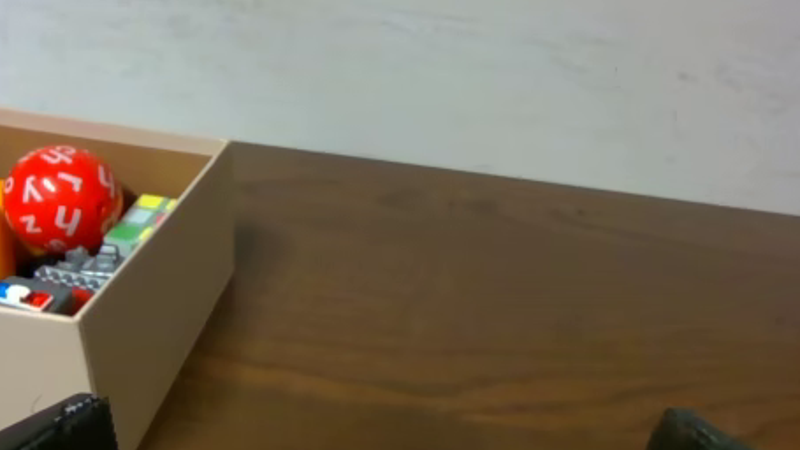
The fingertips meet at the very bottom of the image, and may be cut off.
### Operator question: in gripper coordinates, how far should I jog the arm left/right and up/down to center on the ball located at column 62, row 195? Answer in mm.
Move the gripper 175 mm to the left and 38 mm down.

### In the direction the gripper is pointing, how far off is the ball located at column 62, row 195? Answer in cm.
Looks like 22.2 cm.

